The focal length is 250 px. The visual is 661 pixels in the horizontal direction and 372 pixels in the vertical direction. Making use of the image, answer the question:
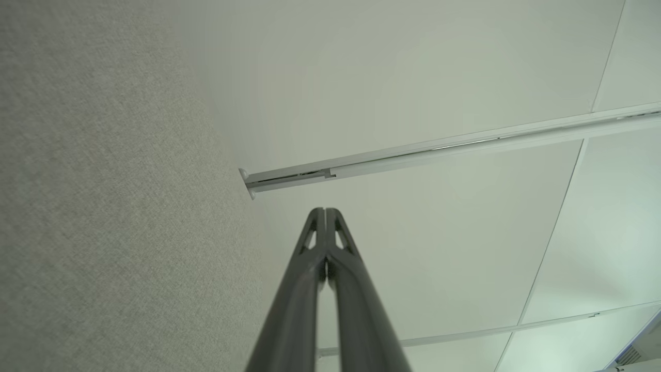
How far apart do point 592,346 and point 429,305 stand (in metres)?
1.125

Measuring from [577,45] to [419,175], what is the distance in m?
0.509

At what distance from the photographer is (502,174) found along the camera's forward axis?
2.649ft

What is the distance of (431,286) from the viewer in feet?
3.588

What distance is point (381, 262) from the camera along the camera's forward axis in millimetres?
1003

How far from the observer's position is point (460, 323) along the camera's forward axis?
4.118 feet

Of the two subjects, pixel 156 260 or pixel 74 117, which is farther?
pixel 156 260

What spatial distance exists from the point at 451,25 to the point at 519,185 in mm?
560

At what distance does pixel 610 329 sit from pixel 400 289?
4.255 ft

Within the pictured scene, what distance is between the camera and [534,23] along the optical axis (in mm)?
582

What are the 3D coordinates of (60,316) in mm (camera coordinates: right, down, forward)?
(-147, 65, 126)

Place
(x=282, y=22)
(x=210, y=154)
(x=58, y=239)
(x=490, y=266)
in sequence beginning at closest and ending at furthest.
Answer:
(x=58, y=239) < (x=210, y=154) < (x=282, y=22) < (x=490, y=266)

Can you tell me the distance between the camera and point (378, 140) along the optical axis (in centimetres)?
73.7

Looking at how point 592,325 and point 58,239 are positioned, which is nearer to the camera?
point 58,239

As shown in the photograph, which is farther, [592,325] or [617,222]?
[592,325]

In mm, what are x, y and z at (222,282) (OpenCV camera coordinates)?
(-125, 98, 283)

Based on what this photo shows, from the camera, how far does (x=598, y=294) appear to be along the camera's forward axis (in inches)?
46.42

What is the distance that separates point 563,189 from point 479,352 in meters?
1.011

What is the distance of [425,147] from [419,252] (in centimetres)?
43.3

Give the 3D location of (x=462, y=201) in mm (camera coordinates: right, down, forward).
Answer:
(443, 16, 859)

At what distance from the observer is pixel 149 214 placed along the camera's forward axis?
7.89 inches

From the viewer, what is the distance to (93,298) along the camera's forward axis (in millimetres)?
145

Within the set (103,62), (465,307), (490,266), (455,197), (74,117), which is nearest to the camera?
(74,117)
